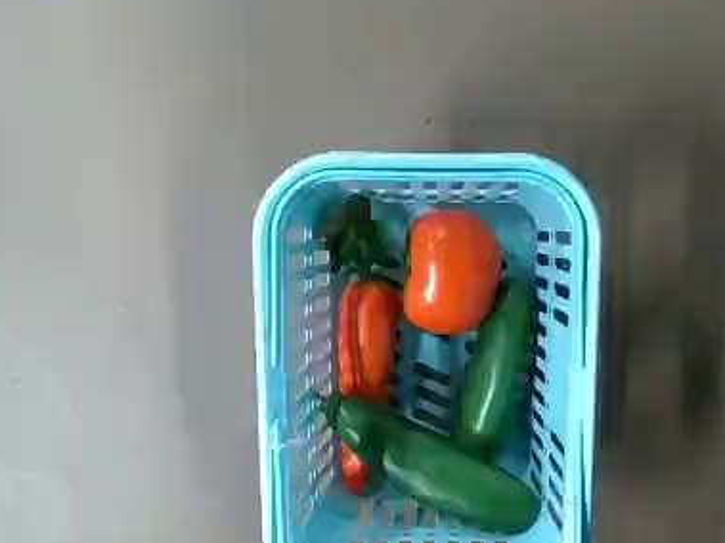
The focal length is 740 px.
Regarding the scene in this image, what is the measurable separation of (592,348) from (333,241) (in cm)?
21.9

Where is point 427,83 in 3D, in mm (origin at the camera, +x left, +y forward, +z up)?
(-50, 565, 139)

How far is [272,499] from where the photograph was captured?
441 millimetres

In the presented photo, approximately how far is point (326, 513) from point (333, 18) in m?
0.362

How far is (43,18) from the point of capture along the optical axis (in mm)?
594

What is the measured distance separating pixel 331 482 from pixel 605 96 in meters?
0.355

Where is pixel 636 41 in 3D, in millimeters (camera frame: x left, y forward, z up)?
(-203, 545, 171)

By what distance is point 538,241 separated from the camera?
53.6cm

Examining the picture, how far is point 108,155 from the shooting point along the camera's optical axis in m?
0.596

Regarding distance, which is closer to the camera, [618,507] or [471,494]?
[471,494]

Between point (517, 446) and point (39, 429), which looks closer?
point (517, 446)

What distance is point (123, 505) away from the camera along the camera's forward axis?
61.4 centimetres

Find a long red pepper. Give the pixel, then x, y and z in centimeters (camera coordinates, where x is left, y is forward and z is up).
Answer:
(368,341), at (-0.5, 54.2, -5.2)

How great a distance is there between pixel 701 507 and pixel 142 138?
0.527 metres

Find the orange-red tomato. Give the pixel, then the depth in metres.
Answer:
(450,272), 0.499 metres

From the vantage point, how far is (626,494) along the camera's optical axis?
0.567m

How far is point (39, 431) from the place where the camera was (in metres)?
0.618

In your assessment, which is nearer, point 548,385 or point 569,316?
point 569,316

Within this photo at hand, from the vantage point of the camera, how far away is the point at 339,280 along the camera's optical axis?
569mm
